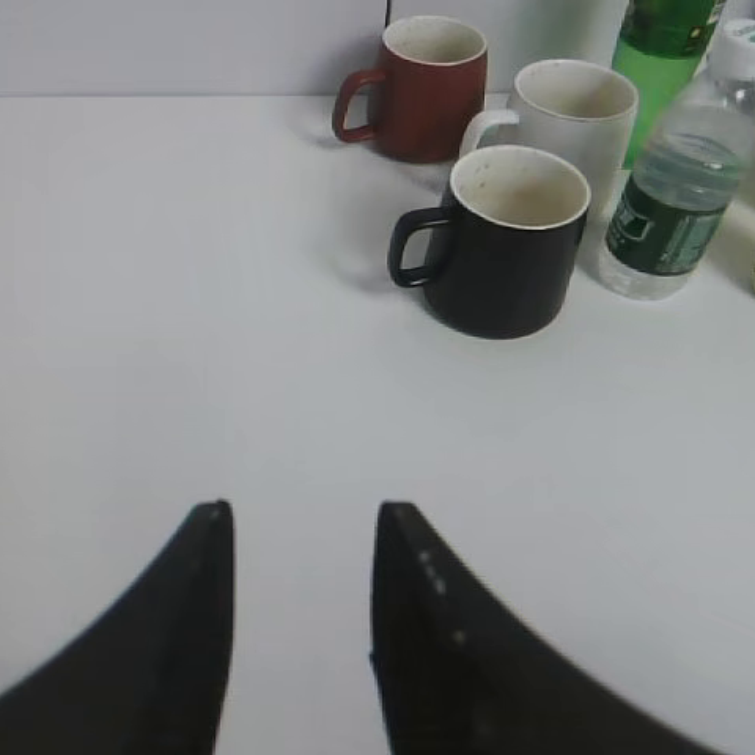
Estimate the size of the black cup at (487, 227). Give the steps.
True size ≈ 11.9 cm
Opposite edges: (461, 333), (509, 145)
Size in the image = √((509 - 461)² + (333 - 145)²) = 194 px
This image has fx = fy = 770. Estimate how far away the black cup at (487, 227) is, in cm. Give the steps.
Distance from the camera = focal length × true size / size in the image = 770 × 11.9 / 194 = 47.2 cm
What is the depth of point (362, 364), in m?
0.469
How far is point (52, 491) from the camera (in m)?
0.404
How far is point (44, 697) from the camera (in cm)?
6.9
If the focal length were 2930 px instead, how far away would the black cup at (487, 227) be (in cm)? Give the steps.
Distance from the camera = focal length × true size / size in the image = 2930 × 11.9 / 194 = 179.7 cm
